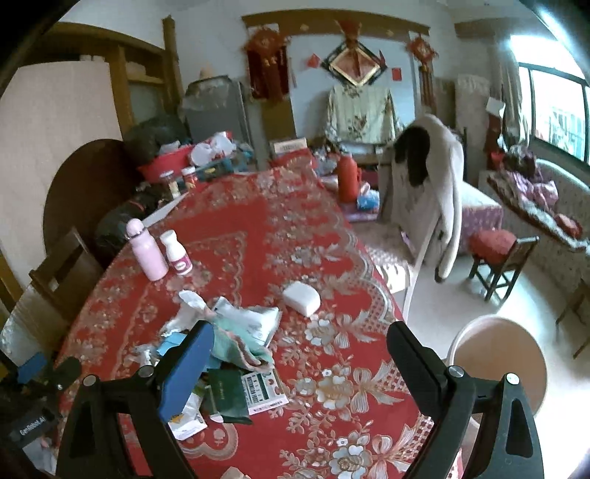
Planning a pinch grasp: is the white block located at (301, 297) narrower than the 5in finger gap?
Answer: Yes
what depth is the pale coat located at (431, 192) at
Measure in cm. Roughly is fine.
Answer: About 65cm
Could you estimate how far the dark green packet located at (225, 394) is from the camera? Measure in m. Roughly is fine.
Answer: About 0.23m
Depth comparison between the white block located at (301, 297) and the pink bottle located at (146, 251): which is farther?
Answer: The pink bottle
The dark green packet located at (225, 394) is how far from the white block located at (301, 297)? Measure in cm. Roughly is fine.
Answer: About 19cm
